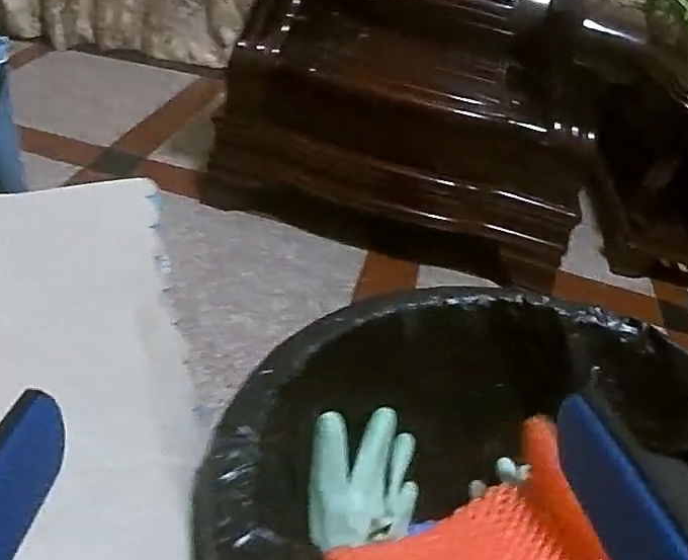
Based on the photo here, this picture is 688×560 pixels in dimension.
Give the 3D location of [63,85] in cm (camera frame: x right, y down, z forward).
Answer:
(-91.0, -62.1, 180.8)

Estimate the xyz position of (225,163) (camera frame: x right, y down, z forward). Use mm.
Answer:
(-262, -256, 1346)

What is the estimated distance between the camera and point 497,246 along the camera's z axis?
1.28 m

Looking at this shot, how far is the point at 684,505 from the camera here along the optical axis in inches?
3.10

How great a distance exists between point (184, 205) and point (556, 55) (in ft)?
2.94

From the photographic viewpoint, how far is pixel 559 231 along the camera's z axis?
1238 mm

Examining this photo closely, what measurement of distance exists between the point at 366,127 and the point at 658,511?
3.912 ft

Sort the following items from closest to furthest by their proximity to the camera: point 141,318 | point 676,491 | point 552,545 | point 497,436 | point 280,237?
point 676,491
point 552,545
point 141,318
point 497,436
point 280,237

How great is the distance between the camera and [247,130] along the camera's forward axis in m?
1.28

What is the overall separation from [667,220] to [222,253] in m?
1.13

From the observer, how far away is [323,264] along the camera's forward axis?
1303mm

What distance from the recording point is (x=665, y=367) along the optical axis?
0.39 meters

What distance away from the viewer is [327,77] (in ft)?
3.90

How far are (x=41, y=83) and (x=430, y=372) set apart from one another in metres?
1.86

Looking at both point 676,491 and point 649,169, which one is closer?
point 676,491

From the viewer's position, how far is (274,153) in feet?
4.25

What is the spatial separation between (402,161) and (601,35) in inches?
18.59

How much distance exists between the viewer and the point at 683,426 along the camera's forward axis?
1.218 ft

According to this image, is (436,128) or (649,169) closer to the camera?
(436,128)

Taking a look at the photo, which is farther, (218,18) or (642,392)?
(218,18)

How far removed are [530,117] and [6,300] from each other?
3.577 ft

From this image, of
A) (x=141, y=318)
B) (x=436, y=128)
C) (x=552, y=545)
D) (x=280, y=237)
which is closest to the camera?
(x=552, y=545)

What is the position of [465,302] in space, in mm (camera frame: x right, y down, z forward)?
(81, 15, 409)
